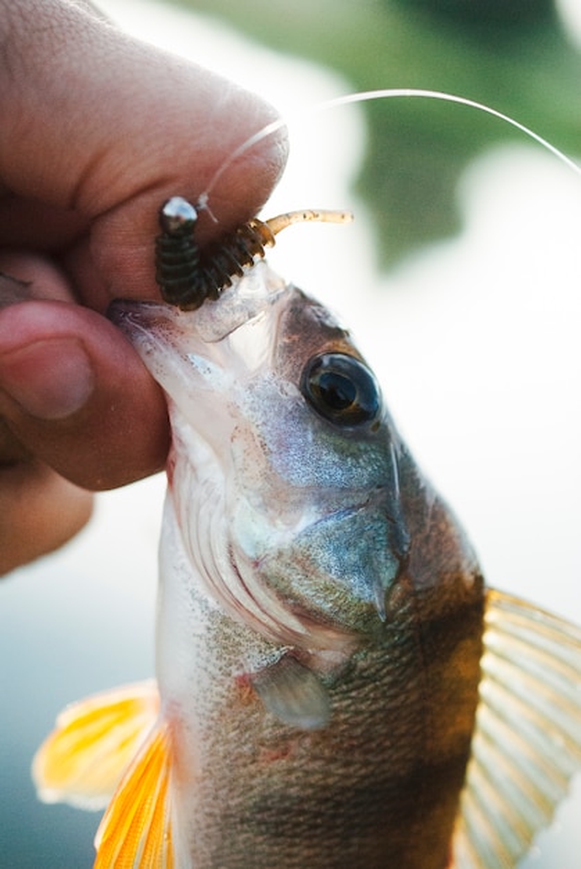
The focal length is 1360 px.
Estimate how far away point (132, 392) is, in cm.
18.9
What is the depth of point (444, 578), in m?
0.191
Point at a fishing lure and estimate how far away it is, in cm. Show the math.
Position in the image: (219, 260)
Opposite edges: (155, 270), (348, 213)
Size in pixels = √((348 - 155)² + (270 - 213)²) = 201 px
Actual size ≈ 2.5 cm
Depth = focal length · actual size / size in pixels = 1360 · 2.5 / 201 = 16.9 cm
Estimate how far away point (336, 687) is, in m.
0.185
